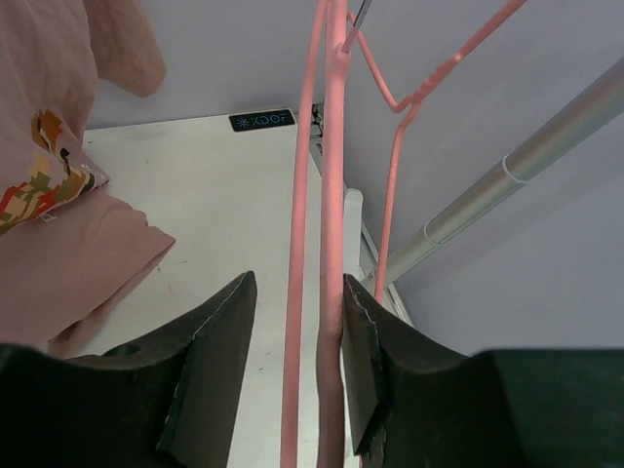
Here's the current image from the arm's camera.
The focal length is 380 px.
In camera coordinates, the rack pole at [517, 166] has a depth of 23 cm.
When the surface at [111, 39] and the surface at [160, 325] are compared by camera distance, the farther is the surface at [160, 325].
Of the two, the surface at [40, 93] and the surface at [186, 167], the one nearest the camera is the surface at [40, 93].
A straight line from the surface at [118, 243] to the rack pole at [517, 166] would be 43 cm long.
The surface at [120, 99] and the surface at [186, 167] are 12 cm apart.
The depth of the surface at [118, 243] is 46 cm.
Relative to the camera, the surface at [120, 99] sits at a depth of 52 cm.
